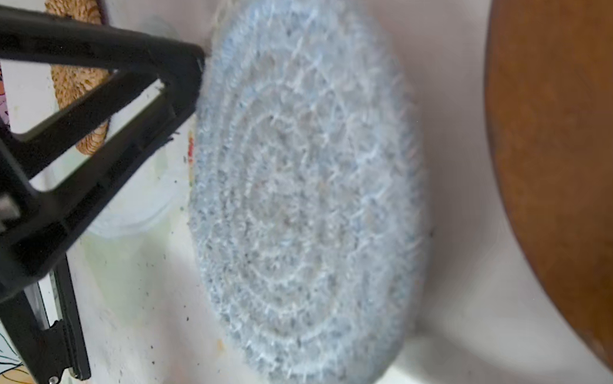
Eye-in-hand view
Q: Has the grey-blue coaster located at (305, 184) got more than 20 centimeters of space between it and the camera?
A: no
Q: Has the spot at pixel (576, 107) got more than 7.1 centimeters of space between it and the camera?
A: no
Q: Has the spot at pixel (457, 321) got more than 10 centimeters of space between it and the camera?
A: no
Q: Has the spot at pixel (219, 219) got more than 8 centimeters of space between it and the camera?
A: yes
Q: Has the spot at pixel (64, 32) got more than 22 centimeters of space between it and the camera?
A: no
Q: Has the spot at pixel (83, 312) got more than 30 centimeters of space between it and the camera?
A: yes
